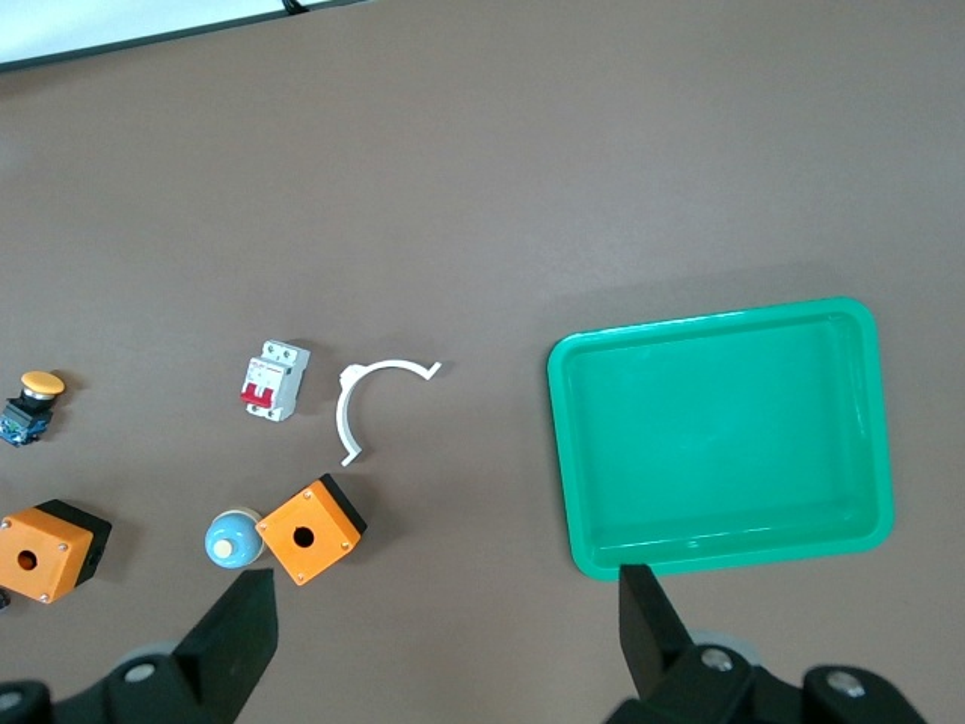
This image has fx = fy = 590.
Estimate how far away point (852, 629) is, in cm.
63.0
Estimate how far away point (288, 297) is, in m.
0.64
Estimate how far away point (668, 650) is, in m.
0.11
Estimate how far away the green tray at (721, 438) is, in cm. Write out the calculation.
Actual size ≈ 33.3 cm
Edge pixels: (560, 460), (883, 419)
Size in pixels = √((883 - 560)² + (460 - 419)²) = 326 px
Distance from the camera = focal length · actual size / size in pixels = 590 · 33.3 / 326 = 60.3 cm
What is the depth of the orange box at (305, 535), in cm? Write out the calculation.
Actual size ≈ 8.5 cm
Edge pixels: (278, 555), (349, 504)
Size in pixels = √((349 - 278)² + (555 - 504)²) = 87 px
Distance from the camera = focal length · actual size / size in pixels = 590 · 8.5 / 87 = 57.6 cm
